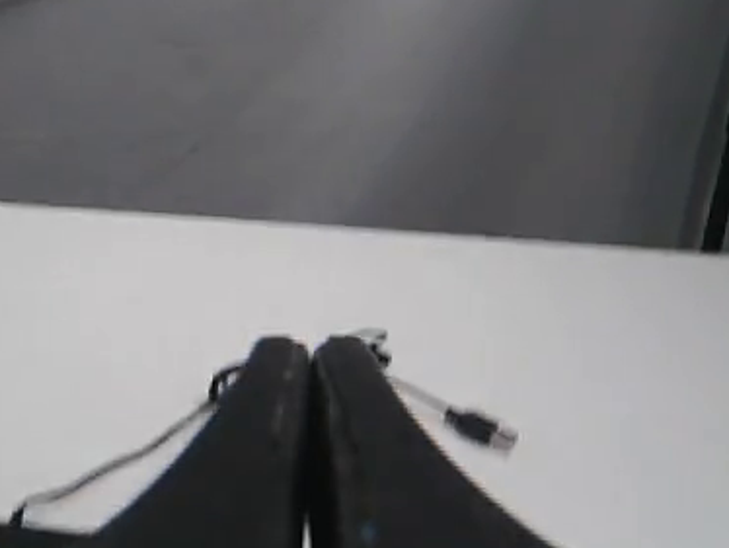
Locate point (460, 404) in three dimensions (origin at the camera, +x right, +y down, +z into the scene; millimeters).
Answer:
(58, 78, 598)

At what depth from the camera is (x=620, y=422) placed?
595mm

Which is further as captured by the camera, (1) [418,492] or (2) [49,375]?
(2) [49,375]

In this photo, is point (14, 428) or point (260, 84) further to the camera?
point (260, 84)

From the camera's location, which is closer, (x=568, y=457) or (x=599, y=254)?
(x=568, y=457)

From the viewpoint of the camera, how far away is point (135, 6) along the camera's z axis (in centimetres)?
116.8

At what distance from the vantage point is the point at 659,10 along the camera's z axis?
1.166 metres

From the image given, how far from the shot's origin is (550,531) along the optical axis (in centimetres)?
51.7

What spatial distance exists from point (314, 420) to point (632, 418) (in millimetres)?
530

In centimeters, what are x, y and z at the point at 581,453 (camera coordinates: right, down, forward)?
(12.2, 10.0, 56.9)

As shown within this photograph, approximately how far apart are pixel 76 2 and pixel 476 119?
52.8 centimetres

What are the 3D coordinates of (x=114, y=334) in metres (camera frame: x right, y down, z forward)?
(-0.165, 0.040, 0.631)

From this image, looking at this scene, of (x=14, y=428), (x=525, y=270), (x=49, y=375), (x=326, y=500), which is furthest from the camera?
(x=525, y=270)

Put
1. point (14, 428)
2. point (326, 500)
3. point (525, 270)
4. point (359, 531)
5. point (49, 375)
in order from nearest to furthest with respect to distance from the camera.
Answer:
point (359, 531) → point (326, 500) → point (14, 428) → point (49, 375) → point (525, 270)

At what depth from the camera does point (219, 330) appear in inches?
25.38

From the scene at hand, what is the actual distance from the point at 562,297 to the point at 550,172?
1.928 ft

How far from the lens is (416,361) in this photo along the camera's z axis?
63.1 cm

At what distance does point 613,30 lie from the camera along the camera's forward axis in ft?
3.857

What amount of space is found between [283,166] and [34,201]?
0.351 m

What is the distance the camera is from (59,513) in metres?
0.497

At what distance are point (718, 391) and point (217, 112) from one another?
2.578 ft

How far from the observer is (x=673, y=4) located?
1.162 m

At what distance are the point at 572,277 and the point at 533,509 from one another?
247 mm
